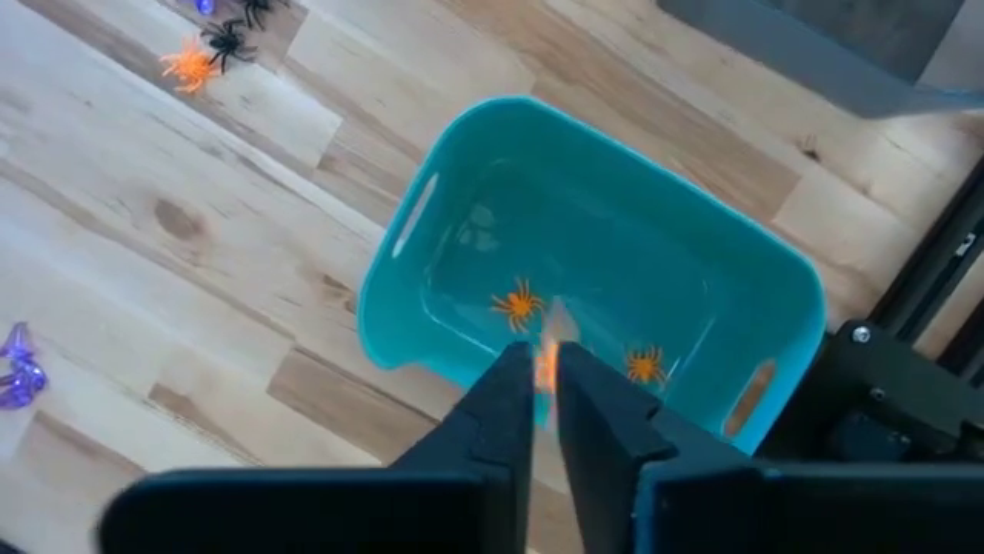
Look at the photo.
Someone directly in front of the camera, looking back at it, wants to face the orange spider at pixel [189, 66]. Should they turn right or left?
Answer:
Right.
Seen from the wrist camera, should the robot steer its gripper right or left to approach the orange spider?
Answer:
Left.
